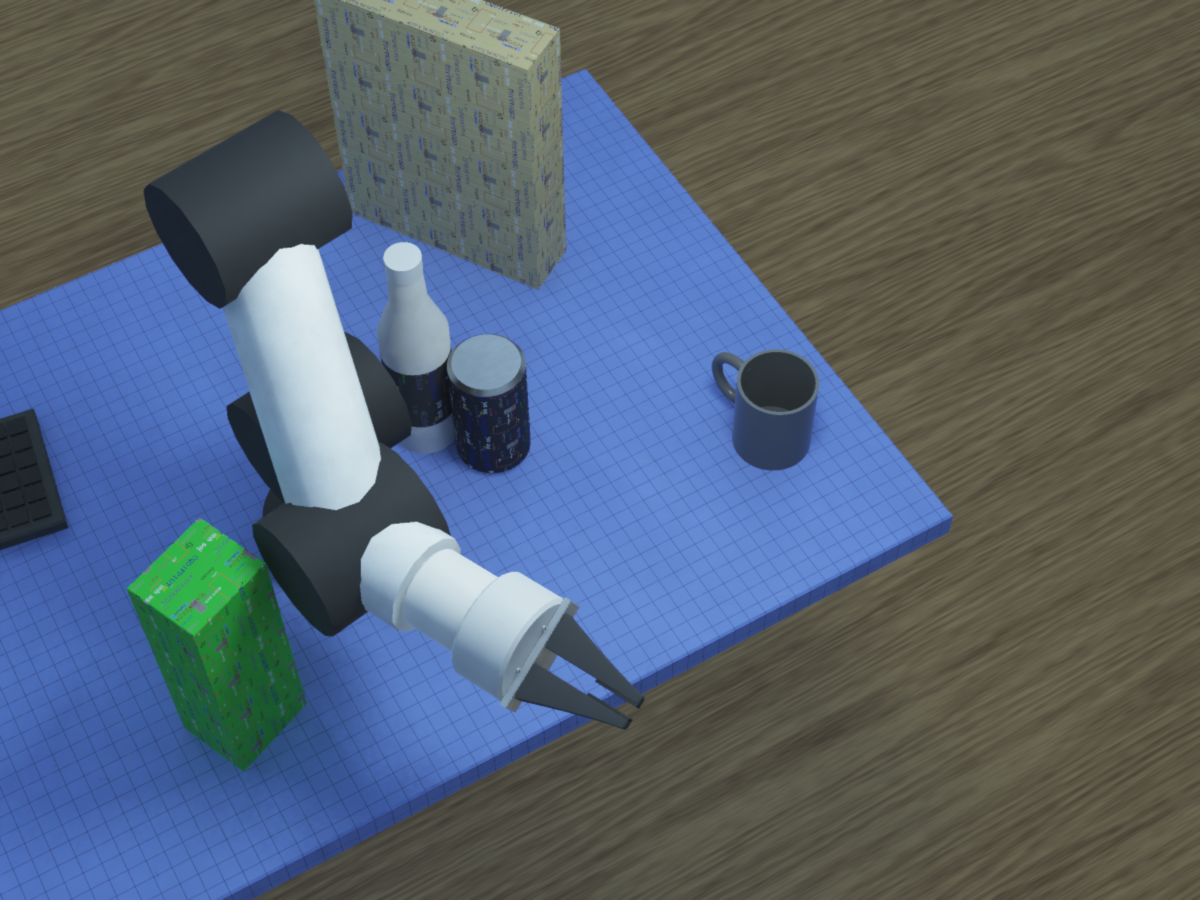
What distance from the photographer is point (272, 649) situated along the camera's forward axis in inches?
55.89

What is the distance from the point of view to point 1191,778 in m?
2.401

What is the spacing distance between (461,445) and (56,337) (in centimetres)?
41.0

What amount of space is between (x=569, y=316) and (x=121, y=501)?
1.438 ft

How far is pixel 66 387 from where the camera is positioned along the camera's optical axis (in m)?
1.706

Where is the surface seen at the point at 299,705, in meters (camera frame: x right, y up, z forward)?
(-0.241, -0.205, 1.511)

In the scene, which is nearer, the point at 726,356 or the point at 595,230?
the point at 726,356

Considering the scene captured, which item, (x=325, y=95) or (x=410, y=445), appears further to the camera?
(x=325, y=95)

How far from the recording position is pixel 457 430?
161.8 cm

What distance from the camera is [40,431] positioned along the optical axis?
1667 millimetres

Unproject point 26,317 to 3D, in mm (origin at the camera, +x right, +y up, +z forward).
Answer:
(-535, 124, 1752)

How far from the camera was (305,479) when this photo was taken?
1324 mm

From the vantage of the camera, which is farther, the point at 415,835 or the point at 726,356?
the point at 415,835

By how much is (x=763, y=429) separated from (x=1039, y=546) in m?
1.114

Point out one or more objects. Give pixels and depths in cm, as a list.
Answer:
- box (219, 642): 134.4 cm
- can (489, 403): 155.9 cm

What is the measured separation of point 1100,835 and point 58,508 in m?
1.391

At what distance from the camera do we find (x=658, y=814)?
2.377 metres

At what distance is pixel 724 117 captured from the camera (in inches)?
121.04
